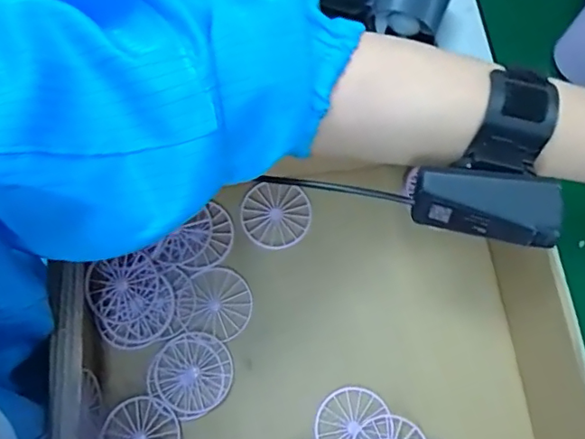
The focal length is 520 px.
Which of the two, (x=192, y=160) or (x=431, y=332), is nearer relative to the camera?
(x=192, y=160)

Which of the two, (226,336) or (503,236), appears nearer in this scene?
(503,236)

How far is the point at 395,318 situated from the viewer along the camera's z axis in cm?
36.1

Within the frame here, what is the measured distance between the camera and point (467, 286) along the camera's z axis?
36.6 cm

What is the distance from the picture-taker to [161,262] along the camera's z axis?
0.36 metres

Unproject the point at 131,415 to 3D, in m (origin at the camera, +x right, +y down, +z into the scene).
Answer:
(-0.104, 0.127, 0.339)

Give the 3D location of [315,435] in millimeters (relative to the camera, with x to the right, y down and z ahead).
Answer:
(15, 140, 337)

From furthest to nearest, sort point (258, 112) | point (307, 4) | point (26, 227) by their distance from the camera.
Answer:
point (307, 4) > point (258, 112) > point (26, 227)

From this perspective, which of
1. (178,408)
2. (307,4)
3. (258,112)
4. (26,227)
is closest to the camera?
(26,227)

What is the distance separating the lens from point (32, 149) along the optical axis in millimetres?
188

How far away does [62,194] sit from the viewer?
19.5 cm

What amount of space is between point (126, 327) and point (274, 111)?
0.639 feet

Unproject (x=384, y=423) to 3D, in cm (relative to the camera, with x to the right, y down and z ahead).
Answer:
(5.9, 13.2, 33.9)

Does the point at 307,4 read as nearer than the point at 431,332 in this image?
Yes

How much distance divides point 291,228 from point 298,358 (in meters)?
0.09

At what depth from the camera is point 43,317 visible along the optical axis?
273 millimetres

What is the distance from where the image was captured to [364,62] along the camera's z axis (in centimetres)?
26.5

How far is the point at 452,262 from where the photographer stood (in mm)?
367

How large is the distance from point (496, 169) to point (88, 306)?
27.0 centimetres

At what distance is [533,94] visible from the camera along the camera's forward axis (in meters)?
0.26

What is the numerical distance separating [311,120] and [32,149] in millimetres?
129

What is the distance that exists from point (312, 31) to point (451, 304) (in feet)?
0.70

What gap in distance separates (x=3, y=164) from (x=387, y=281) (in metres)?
0.26
